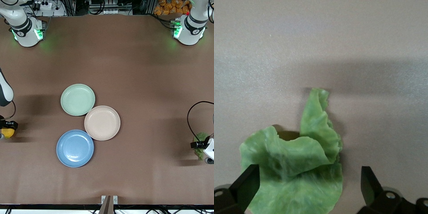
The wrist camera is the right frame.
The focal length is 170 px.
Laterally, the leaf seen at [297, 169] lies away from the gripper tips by 1.2 centimetres left.
